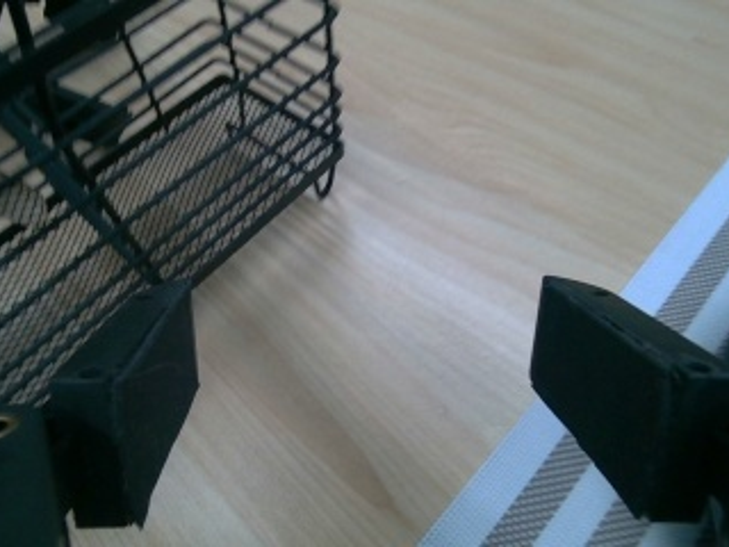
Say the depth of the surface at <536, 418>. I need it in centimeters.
18.1 cm.

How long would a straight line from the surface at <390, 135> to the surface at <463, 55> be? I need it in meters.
0.075 m.

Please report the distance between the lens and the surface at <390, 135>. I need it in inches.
10.0 in.

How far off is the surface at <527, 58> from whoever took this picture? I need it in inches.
11.1 in.

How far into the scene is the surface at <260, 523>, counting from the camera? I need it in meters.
0.162 m.

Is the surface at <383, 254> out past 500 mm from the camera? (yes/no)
No.

